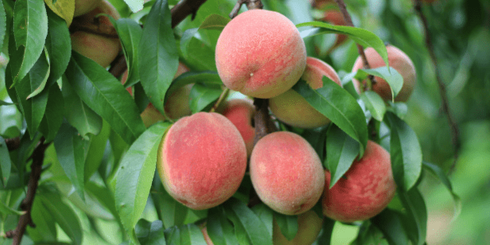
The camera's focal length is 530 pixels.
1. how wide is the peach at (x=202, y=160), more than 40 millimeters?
Yes
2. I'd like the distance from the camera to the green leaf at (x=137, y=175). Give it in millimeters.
382 millimeters, roughly.
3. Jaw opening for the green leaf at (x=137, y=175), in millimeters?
Just about 25 millimeters.
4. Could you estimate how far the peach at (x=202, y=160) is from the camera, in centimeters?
Maybe 38.7 centimeters.
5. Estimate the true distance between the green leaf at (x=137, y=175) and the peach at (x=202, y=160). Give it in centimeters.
4.8 centimeters or so.
